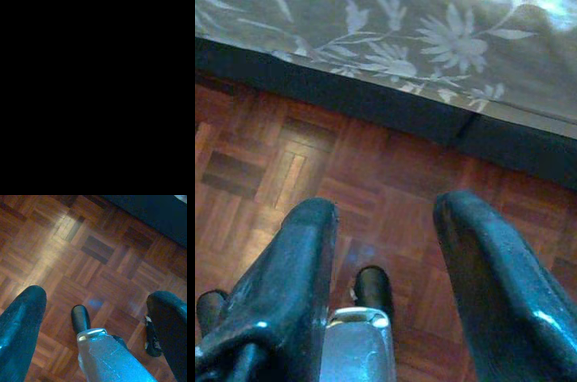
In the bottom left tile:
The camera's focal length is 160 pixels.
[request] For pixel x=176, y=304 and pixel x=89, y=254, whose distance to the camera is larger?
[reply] My answer is pixel x=89, y=254.
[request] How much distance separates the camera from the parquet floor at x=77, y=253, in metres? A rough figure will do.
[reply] 0.66 metres from the camera.
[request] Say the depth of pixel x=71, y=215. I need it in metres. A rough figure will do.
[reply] I'd say 0.65 metres.
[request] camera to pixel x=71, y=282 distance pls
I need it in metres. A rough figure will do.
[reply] Its depth is about 0.65 metres.
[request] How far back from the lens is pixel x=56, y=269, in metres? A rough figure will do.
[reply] Looks like 0.65 metres.
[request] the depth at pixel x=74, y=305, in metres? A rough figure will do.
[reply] About 0.65 metres from the camera.
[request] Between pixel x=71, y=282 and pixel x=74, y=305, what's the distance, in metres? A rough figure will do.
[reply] Estimated: 0.10 metres.
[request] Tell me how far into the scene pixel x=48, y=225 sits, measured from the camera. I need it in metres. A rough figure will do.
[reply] I'd estimate 0.64 metres.
